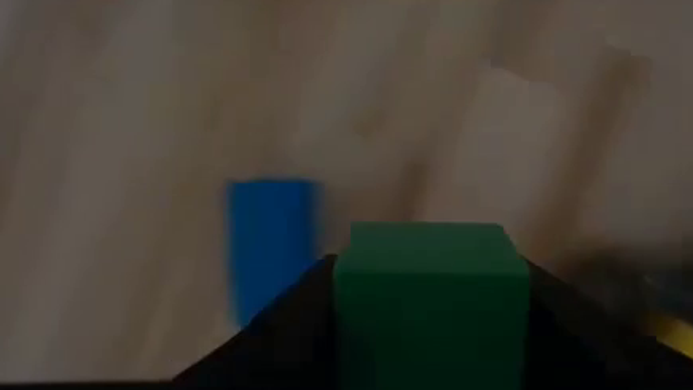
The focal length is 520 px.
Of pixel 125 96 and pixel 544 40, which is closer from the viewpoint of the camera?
pixel 544 40

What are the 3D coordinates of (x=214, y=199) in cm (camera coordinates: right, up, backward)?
(-6.0, -0.2, -23.9)

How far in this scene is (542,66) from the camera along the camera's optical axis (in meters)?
0.218

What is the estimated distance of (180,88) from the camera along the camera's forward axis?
23.7 cm

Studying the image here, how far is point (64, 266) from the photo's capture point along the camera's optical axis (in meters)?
0.249

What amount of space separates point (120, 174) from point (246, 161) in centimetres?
5.9

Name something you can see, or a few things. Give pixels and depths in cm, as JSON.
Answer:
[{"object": "blue block", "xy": [270, 245], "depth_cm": 20.8}, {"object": "green cube", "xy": [432, 328], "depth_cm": 7.8}]

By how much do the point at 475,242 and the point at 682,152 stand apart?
0.174 meters

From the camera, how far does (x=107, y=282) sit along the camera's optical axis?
0.811 ft

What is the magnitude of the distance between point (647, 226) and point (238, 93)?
19.1 centimetres

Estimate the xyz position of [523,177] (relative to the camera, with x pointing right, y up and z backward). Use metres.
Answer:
(0.078, 0.008, -0.222)

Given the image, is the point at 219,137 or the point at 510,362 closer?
the point at 510,362

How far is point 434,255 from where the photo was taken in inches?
3.36

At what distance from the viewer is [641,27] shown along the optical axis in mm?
212

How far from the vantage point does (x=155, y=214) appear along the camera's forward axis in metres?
0.242

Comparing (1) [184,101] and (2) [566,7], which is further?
(1) [184,101]

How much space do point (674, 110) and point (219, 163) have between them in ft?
0.662

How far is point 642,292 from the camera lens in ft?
0.718
